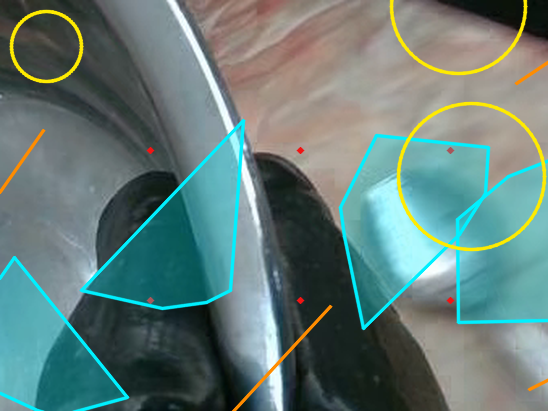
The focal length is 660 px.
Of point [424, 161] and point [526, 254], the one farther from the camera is point [424, 161].
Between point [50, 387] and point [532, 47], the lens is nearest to point [50, 387].
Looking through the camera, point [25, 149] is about 4.6 inches away.
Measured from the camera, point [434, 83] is 14.5 inches away.
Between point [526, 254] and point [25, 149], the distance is 7.2 inches.
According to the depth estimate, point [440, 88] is 14.3 inches from the camera.
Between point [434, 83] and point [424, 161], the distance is 2.7 inches.
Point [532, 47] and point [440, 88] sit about 1.9 inches from each other.
